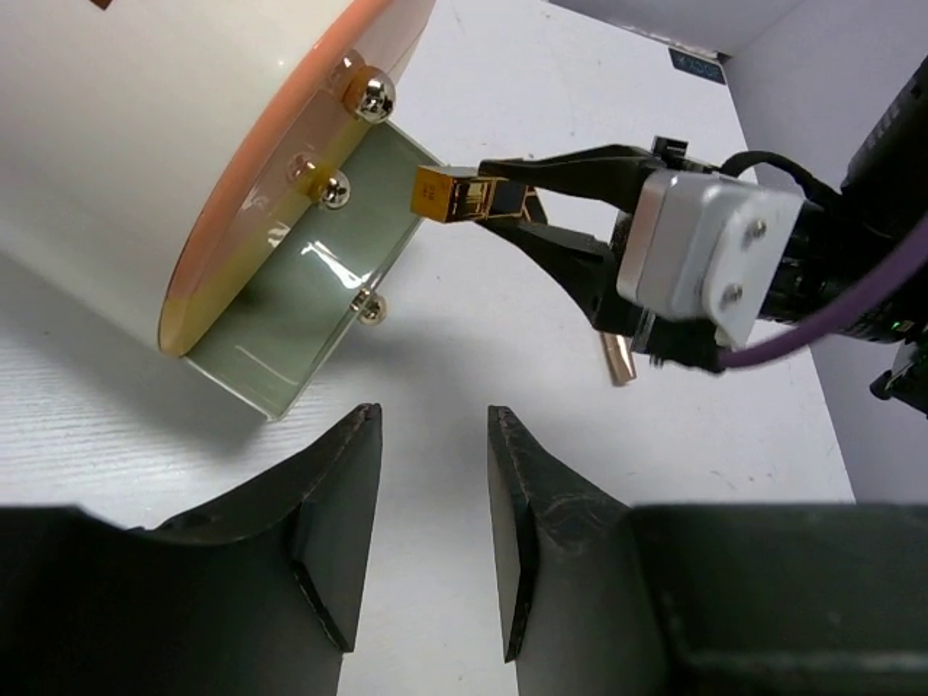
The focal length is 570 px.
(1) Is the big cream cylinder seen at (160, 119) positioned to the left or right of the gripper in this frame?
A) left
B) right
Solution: A
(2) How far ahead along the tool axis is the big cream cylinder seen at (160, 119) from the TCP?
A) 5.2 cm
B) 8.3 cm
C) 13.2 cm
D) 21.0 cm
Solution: B
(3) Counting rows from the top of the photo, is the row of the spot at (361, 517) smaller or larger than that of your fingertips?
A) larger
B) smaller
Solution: A
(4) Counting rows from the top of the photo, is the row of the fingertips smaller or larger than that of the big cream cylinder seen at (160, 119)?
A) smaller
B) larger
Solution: B
